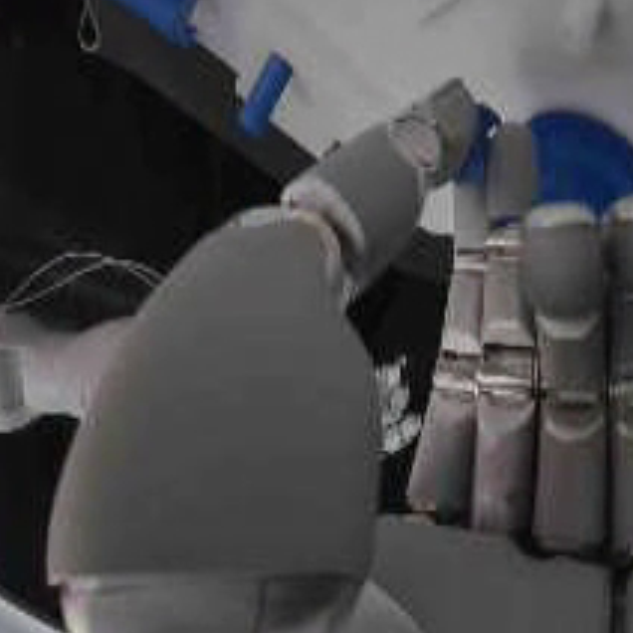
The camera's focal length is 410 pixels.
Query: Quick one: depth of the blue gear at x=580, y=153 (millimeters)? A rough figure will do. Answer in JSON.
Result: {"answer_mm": 114}
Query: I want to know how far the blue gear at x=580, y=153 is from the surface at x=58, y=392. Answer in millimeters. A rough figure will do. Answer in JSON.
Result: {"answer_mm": 581}
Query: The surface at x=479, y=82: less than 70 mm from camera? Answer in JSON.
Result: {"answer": false}
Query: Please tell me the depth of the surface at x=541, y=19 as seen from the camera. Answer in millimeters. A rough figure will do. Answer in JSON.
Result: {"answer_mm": 95}
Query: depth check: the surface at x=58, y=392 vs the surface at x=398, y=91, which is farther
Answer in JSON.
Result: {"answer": "surface at x=58, y=392"}
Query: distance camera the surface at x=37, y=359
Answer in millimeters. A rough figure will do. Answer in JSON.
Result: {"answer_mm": 480}
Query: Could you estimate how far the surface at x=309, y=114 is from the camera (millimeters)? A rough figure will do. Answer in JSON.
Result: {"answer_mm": 260}
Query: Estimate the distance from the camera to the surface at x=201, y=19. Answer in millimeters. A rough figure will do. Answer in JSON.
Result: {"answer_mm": 253}
